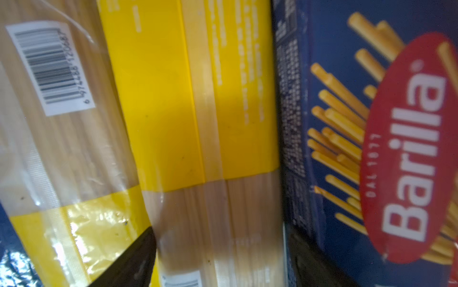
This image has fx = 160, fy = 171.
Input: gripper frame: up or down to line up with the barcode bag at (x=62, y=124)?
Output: up
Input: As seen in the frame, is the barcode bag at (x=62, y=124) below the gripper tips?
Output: no
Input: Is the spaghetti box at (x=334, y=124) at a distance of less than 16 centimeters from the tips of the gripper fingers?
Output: yes
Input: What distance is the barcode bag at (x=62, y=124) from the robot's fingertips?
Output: 10.0 centimeters
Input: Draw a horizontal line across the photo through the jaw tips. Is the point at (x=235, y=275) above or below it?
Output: below
